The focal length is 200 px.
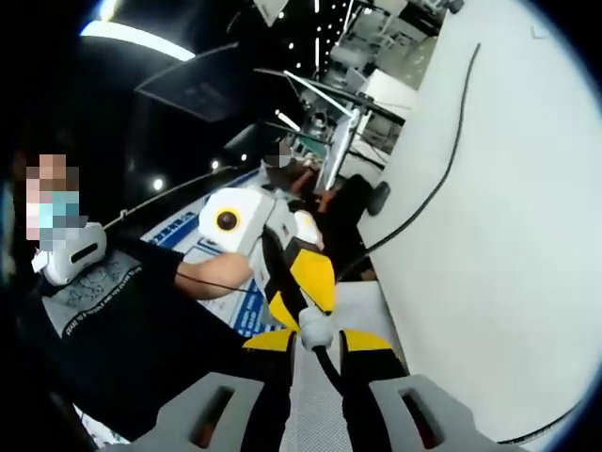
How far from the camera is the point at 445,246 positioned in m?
0.229

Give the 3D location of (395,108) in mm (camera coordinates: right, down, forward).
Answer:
(773, -1127, 1412)

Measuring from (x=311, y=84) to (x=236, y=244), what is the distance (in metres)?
0.602

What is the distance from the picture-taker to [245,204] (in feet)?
0.601

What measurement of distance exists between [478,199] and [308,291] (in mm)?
238

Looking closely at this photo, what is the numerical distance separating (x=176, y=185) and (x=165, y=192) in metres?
0.333

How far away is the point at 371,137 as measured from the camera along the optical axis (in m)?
2.171

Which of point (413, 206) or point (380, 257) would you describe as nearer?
point (413, 206)

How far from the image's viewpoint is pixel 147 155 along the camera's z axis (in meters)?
1.594

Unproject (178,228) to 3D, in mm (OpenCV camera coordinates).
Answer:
(-1481, -62, 1889)

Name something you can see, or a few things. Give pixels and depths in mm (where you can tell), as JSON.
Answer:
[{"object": "gland", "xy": [315, 330], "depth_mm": 106}, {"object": "thin black cable", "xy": [327, 363]}]

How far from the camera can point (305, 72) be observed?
140.71 inches

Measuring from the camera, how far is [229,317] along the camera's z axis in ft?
5.063

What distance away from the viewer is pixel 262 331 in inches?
58.56

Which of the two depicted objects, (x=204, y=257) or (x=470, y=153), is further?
(x=204, y=257)

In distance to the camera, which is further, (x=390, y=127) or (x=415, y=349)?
(x=390, y=127)

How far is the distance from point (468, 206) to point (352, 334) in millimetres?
234

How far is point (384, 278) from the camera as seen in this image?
360mm
